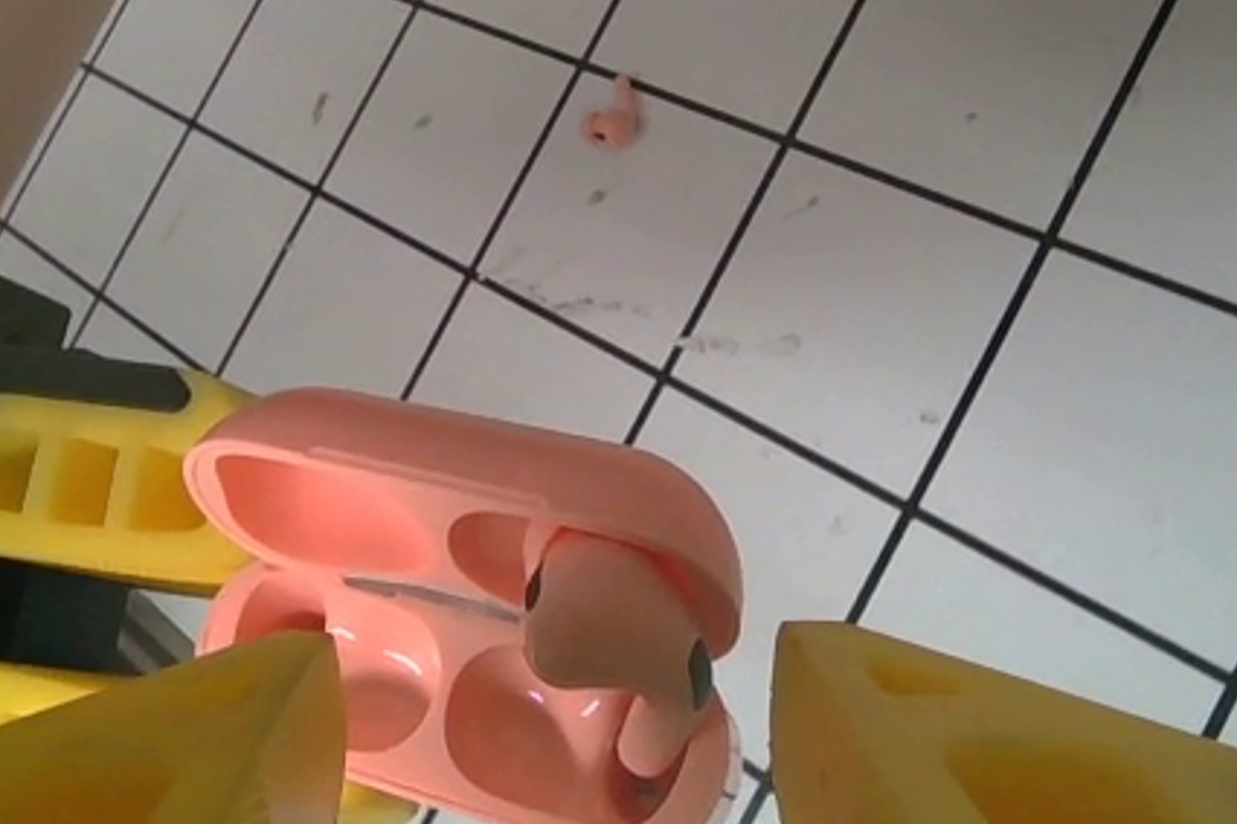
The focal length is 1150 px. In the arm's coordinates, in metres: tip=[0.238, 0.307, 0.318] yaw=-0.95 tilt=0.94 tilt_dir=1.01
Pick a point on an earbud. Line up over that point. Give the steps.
Earbud: pixel (605, 619)
Where the gripper would land: (649, 688)
Offset right in the picture ~ -0.003 m
Offset up in the picture ~ 0.006 m
Picture right, in the arm's axes = (cos(yaw), sin(yaw)) = (cos(-0.95), sin(-0.95)) = (0.582, -0.813)
Picture up, in the arm's axes = (-sin(yaw), cos(yaw)) = (0.813, 0.582)
Move = offset right * picture right + offset up * picture up = -0.003 * (0.582, -0.813) + 0.006 * (0.813, 0.582) = (0.003, 0.006) m
Goal = tip + move = (0.238, 0.307) + (0.003, 0.006) = (0.241, 0.313) m
Length of the move = sqrt(0.003**2 + 0.006**2) = 0.007 m
Lined up to begin with (within 0.02 m)? 0.007 < 0.02, so yes
